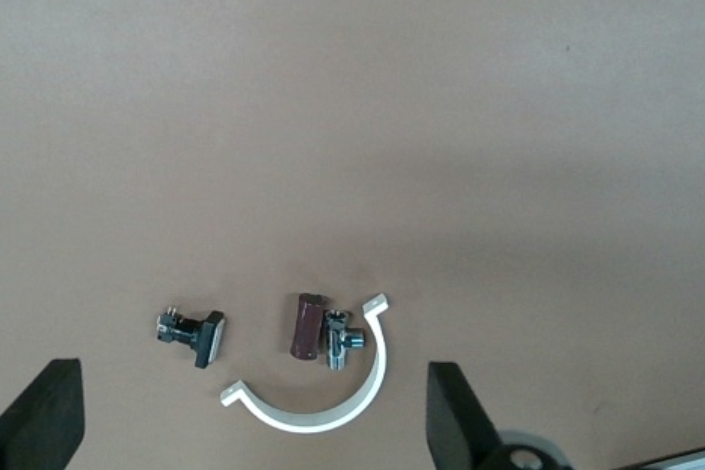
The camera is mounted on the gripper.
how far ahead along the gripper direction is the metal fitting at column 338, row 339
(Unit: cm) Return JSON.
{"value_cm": 42}
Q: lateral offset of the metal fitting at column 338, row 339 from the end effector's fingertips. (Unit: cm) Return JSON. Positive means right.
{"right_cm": 6}
